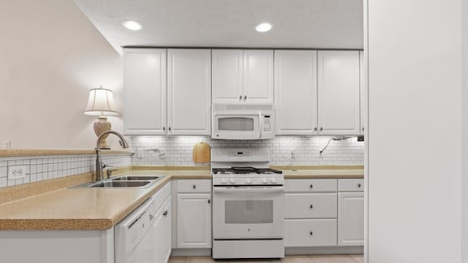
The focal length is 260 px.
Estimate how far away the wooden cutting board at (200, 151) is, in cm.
325.8
